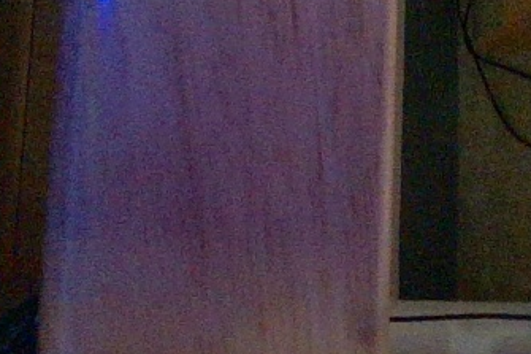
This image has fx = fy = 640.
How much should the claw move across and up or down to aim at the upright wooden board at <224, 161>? left by 1.3 centimeters, up by 3.3 centimeters
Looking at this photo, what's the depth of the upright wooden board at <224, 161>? around 7.8 centimeters
